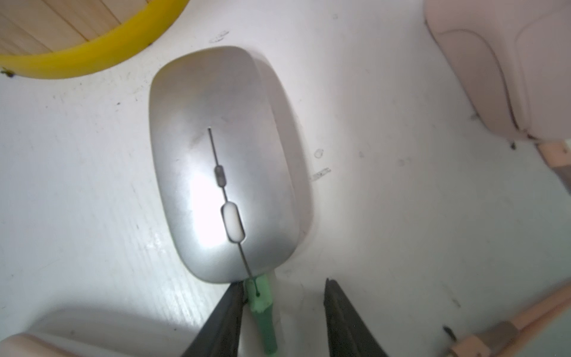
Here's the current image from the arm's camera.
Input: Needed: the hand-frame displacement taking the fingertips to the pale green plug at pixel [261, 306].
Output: 11 millimetres left / 0 millimetres down / 7 millimetres back
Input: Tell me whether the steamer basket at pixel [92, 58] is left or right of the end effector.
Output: left
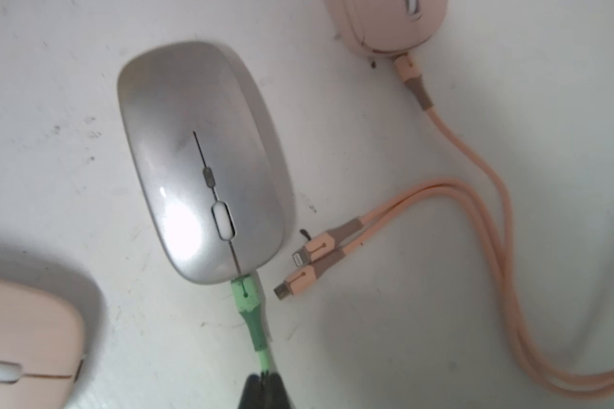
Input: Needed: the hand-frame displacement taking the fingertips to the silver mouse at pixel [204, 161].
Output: 27 millimetres left / 40 millimetres up / 75 millimetres forward
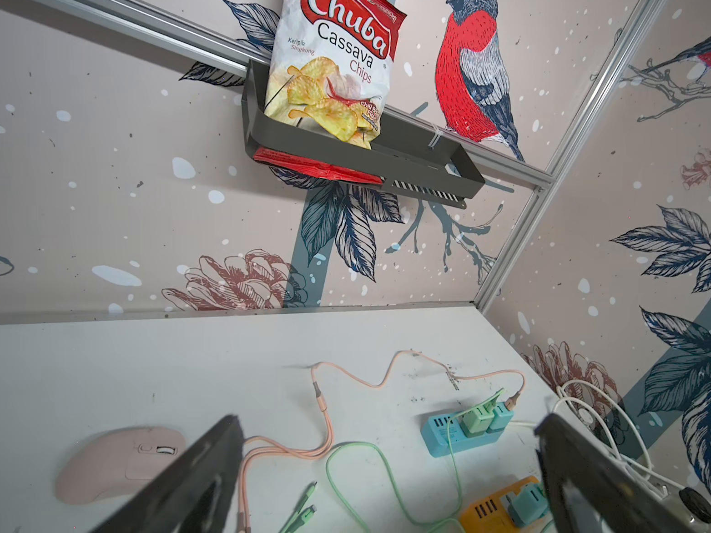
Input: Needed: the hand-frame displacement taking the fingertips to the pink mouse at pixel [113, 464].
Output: 286 millimetres left / 239 millimetres down / 130 millimetres forward
